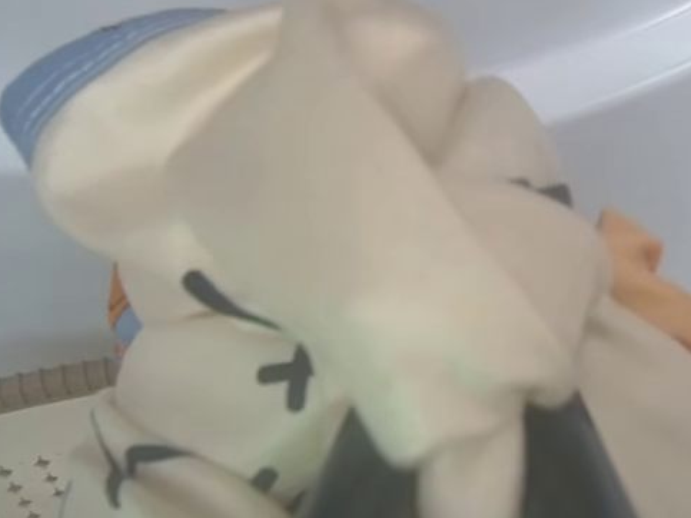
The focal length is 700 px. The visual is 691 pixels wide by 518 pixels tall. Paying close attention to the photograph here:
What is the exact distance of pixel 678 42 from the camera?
0.183 m

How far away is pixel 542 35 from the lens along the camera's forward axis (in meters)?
0.188

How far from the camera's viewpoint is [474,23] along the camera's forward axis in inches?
7.24

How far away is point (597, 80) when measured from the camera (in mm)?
195

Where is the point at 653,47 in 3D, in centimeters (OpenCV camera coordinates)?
(9.0, -6.2, 18.7)

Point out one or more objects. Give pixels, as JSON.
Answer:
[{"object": "clothes", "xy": [344, 246]}]

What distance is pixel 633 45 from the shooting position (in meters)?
0.188

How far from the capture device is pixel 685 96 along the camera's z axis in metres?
0.192

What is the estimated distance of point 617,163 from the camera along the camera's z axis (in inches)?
8.57

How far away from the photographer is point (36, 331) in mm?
257
